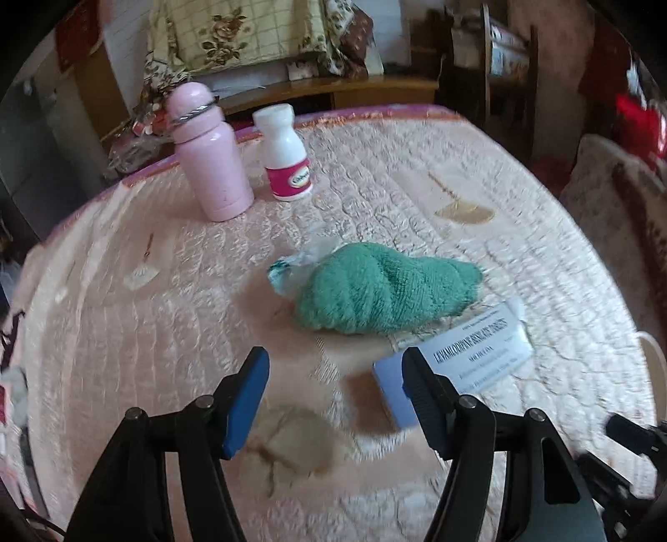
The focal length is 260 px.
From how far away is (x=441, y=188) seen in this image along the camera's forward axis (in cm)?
26.9

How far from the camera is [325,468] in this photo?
10.6cm

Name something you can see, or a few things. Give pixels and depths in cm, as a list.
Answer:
- pink bottle [209, 159]: 21.3 cm
- rolled green towel [384, 288]: 14.8 cm
- white bottle [288, 154]: 23.8 cm

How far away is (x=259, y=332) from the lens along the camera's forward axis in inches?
7.40

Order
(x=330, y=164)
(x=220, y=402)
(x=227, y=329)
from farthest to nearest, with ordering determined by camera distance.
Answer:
(x=330, y=164) → (x=227, y=329) → (x=220, y=402)

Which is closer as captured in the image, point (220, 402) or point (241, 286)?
point (220, 402)

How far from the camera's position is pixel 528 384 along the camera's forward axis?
0.135 meters

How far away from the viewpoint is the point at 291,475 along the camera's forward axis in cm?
9.7

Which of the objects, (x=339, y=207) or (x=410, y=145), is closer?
(x=339, y=207)

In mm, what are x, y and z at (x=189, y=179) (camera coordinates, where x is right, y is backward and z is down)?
(-159, -233, -118)

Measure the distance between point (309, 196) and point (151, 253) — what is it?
0.707 ft

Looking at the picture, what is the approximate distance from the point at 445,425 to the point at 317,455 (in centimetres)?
7.2

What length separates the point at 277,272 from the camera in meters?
0.183

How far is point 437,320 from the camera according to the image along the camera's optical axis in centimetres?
17.6

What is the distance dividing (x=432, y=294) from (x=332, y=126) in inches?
16.09

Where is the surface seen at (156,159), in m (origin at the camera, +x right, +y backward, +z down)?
(-0.879, -0.930, -0.635)

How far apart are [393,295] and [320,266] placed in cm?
4.7

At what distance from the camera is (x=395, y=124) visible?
39.8cm
